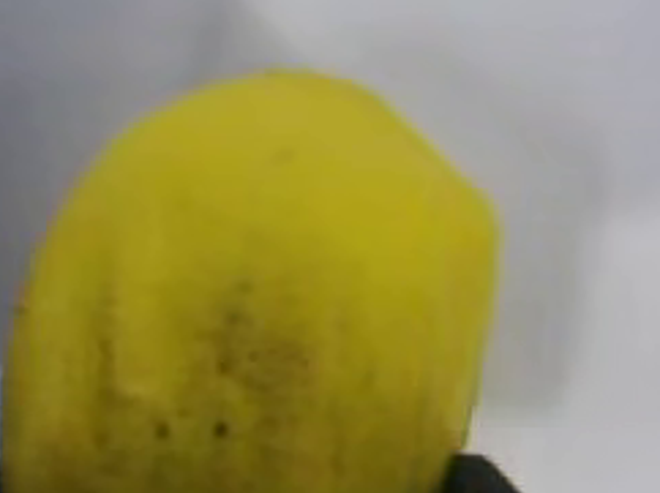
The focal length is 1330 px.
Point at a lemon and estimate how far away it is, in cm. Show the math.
Position in the image: (255, 311)
Opposite edges: (4, 402), (440, 488)
Size in pixels = sqrt((440 - 4)^2 + (488 - 402)^2) = 444 px
Actual size: about 3.7 cm
Distance = focal length * actual size / size in pixels = 1330 * 3.7 / 444 = 11.1 cm
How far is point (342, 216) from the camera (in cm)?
10.6
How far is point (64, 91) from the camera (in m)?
0.16
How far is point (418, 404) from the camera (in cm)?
10.8
